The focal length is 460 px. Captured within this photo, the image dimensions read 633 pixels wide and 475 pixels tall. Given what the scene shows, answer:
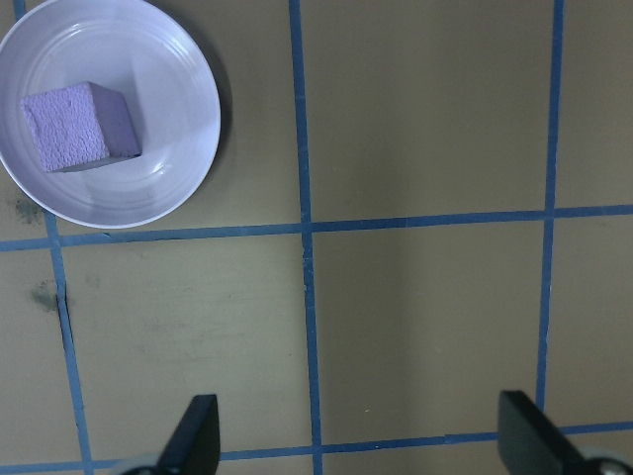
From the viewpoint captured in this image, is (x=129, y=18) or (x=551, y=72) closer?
(x=129, y=18)

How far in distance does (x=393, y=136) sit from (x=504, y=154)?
0.110 m

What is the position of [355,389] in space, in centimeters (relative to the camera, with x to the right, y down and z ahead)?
(3.5, 16.1, 47.6)

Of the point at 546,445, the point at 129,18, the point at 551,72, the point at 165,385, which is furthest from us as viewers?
the point at 165,385

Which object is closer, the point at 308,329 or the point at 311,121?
the point at 311,121

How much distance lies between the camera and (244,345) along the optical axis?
1.519ft

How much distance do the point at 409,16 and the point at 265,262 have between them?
10.43 inches

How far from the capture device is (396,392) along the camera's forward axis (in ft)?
1.572

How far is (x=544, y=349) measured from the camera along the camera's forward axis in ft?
1.568

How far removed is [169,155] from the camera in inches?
16.65

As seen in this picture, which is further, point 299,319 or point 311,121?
point 299,319

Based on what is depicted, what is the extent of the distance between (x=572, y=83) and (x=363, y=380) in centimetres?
35.5

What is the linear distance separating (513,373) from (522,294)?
0.087 m

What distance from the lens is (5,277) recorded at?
44.0 centimetres

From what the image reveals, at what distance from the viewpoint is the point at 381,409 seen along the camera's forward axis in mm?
482

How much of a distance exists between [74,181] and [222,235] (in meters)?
0.141

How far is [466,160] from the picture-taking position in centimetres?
43.9

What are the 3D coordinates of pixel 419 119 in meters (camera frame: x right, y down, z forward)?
(0.092, -0.109, 0.430)

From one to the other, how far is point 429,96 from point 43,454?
0.534 m

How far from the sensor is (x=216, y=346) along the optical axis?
0.462 meters

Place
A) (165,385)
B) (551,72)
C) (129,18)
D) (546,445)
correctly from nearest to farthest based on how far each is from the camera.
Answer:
(546,445) < (129,18) < (551,72) < (165,385)

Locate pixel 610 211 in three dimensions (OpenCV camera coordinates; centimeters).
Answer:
(28.8, -2.3, 45.4)

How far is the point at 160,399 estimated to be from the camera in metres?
0.469
